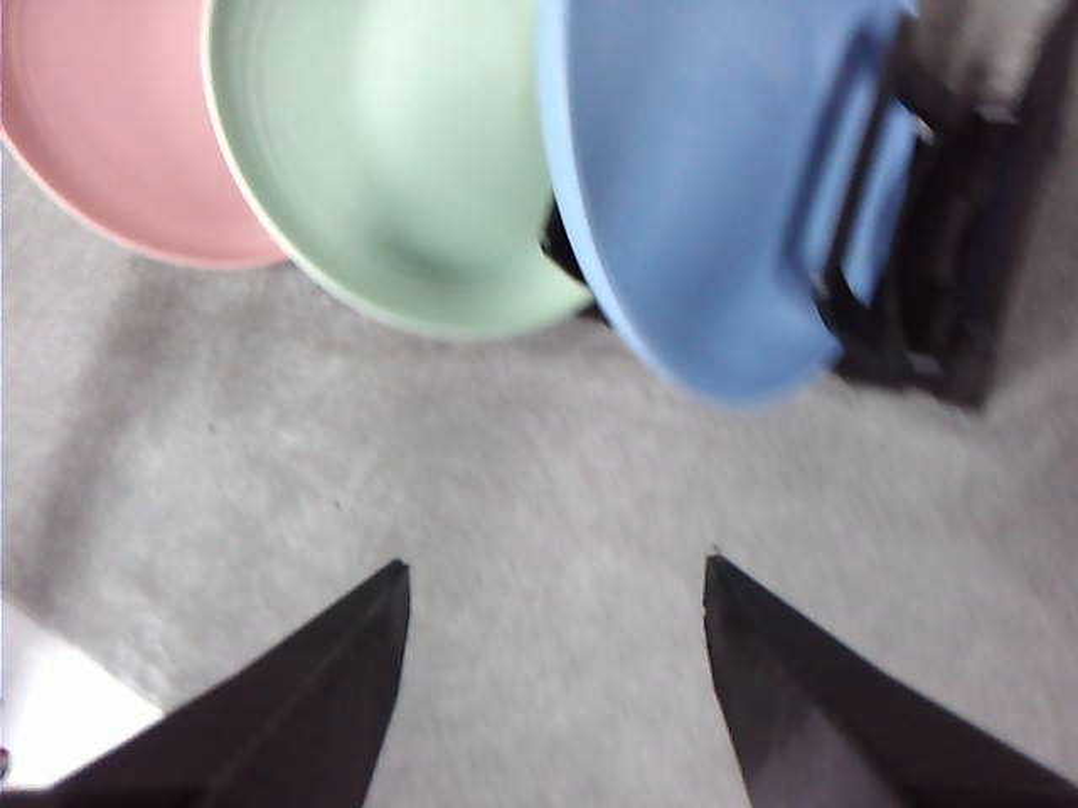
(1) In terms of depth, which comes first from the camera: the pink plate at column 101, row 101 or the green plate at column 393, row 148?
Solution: The green plate
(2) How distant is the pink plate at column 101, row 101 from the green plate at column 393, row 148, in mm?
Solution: 197 mm
